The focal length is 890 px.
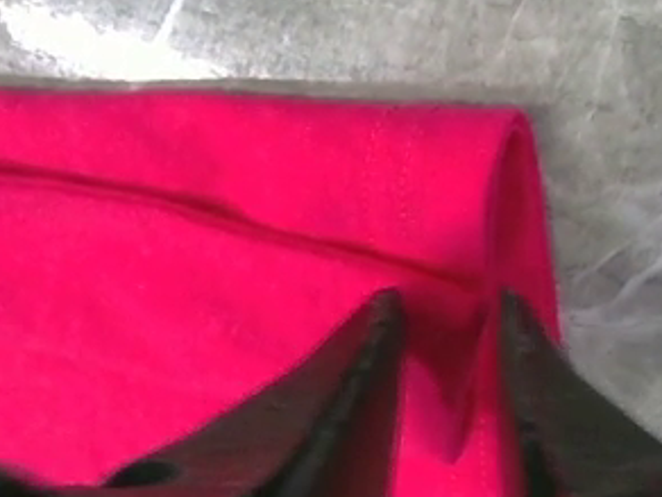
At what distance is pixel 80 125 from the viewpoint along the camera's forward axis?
0.18m

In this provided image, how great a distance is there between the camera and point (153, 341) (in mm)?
185

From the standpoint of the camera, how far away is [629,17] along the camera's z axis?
5.34 inches

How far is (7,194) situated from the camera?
0.614 ft

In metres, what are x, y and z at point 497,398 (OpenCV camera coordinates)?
(0.030, 0.027, 0.161)

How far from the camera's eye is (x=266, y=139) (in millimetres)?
161

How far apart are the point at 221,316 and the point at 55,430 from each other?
0.06 meters

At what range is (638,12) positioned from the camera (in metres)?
0.14

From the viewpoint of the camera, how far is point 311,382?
0.345 feet

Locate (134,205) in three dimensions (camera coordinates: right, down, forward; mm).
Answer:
(-36, -8, 175)

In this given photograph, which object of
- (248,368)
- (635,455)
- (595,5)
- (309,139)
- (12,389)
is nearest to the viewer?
(635,455)

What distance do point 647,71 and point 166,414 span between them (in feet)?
0.40

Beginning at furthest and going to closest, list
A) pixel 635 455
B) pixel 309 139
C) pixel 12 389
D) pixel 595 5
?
pixel 12 389, pixel 309 139, pixel 595 5, pixel 635 455

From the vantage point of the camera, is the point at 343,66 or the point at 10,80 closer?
the point at 343,66

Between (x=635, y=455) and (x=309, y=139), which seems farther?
(x=309, y=139)

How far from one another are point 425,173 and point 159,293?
6.2cm

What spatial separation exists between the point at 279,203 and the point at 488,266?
40 mm

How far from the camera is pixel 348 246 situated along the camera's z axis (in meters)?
0.16

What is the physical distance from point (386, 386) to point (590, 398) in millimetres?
51

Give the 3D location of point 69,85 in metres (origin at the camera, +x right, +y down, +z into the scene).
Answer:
(-0.050, -0.032, 0.181)

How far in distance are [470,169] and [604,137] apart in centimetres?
2.4

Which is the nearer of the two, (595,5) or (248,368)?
(595,5)

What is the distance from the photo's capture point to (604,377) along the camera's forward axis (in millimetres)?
163
